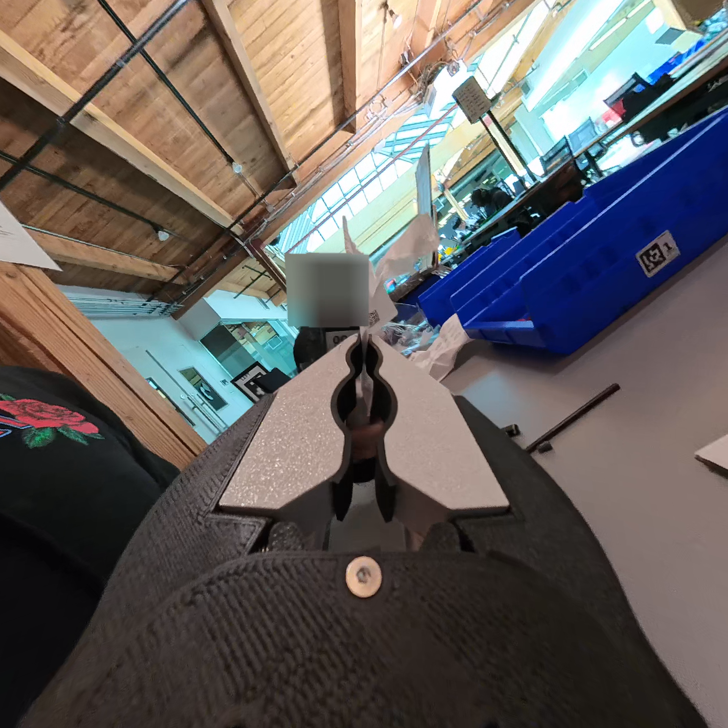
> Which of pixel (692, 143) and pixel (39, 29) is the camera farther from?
pixel (39, 29)
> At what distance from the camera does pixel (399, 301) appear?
1.54 m
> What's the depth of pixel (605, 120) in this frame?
3.88 m
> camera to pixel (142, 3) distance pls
2.07 m
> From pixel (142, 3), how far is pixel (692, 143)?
3.38 m
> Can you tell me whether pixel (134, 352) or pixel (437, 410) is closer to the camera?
pixel (437, 410)
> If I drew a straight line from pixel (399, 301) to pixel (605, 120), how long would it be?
4.65 m
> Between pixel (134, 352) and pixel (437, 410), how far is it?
4.74 m
